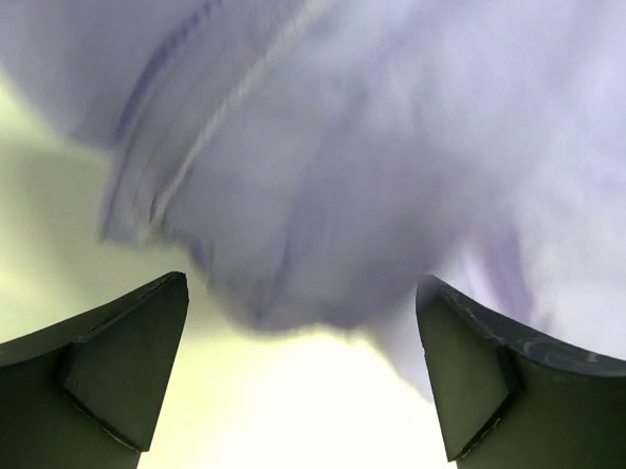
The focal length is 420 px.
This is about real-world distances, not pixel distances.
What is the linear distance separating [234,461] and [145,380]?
0.566 ft

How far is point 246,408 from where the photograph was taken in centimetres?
23.0

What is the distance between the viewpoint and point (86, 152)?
0.456ft

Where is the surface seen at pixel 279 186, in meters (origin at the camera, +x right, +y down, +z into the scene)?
(-0.013, -0.019, 0.162)

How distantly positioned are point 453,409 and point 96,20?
0.485 feet

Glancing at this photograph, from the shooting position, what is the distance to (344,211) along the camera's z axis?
174 millimetres

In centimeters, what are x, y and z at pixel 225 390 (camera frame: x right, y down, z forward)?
(-4.6, 8.2, 21.8)

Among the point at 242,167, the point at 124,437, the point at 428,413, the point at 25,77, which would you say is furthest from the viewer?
the point at 428,413

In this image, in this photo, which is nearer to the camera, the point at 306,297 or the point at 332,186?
the point at 332,186

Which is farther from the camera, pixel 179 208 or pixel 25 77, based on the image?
pixel 179 208

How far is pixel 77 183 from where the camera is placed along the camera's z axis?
0.144 metres

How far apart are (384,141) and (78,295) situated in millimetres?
137

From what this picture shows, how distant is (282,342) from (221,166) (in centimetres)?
9.9

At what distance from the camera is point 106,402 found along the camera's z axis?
0.308 ft

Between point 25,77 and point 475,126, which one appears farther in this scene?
point 475,126

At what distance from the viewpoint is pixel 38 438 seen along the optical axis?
0.236 ft

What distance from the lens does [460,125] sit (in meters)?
0.163

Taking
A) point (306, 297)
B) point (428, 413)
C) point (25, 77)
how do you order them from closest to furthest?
point (25, 77), point (306, 297), point (428, 413)

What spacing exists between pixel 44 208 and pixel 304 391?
6.24 inches

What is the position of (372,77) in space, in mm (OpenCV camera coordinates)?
(21, -55, 146)

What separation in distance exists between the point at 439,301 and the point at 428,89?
0.080m

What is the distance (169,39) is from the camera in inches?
4.99

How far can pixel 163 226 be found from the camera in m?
0.160
